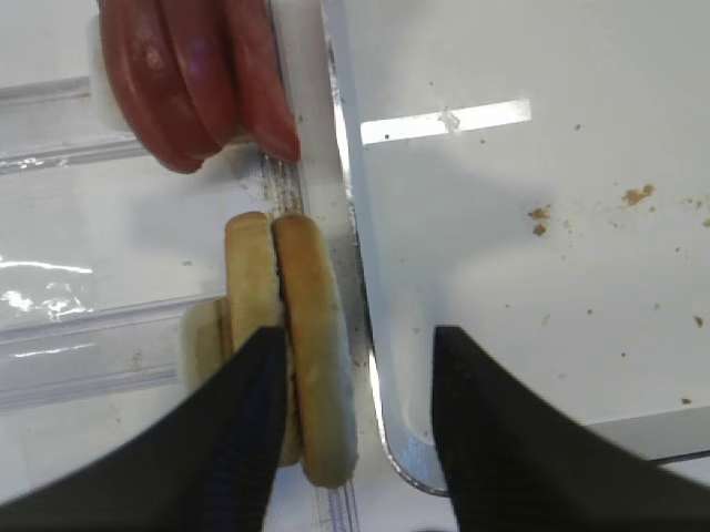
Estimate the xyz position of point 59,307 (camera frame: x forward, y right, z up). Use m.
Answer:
(0.237, -0.128, -0.029)

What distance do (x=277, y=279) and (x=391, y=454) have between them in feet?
0.356

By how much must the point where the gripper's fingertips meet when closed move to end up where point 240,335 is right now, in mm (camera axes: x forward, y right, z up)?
(33, -34, 1)

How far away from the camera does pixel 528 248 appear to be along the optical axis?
9.51 inches

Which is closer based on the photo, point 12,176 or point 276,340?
point 276,340

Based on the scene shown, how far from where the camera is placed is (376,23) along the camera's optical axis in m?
0.237

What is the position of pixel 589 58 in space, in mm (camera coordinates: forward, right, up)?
(240, 102, 80)

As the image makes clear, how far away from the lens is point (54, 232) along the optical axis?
0.236 m

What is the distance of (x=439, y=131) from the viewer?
9.40 inches

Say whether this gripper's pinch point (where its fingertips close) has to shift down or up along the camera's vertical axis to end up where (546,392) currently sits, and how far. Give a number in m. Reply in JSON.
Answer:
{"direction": "down", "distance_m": 0.040}

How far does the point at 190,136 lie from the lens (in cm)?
19.0

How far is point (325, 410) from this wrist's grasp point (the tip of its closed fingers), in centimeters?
3.6

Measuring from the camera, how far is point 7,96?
0.233m

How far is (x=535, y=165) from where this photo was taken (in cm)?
24.1

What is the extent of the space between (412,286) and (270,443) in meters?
0.145

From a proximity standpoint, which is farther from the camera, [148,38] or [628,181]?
[628,181]

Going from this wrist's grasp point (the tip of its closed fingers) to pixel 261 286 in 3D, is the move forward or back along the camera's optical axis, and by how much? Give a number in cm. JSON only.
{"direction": "forward", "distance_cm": 3.4}

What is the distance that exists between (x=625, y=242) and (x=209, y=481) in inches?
8.89

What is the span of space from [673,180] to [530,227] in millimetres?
67

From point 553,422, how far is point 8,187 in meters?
0.241

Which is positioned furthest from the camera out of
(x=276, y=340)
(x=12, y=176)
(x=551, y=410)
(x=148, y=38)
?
(x=12, y=176)

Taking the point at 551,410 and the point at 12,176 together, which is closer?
the point at 551,410

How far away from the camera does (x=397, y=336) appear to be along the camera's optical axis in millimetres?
241

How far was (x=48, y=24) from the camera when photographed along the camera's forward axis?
0.766ft

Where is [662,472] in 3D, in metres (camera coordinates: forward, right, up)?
(0.064, 0.036, -0.027)

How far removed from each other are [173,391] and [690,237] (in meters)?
0.239

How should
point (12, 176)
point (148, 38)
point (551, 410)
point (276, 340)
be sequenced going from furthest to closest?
point (12, 176), point (148, 38), point (276, 340), point (551, 410)
